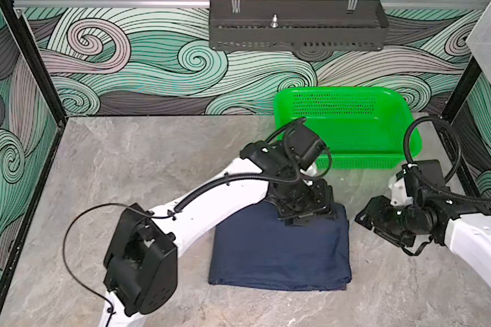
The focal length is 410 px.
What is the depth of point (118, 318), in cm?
55.9
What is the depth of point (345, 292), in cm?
89.6
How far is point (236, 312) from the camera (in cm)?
86.6
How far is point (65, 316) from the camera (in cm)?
85.5
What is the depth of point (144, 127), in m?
1.232
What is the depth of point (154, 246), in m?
0.498
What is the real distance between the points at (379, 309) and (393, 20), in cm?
70.9
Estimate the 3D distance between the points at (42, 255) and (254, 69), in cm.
73.2
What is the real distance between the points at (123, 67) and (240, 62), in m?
0.334
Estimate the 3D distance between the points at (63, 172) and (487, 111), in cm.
117.3
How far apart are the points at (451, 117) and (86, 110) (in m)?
1.146
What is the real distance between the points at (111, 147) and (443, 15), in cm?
96.4
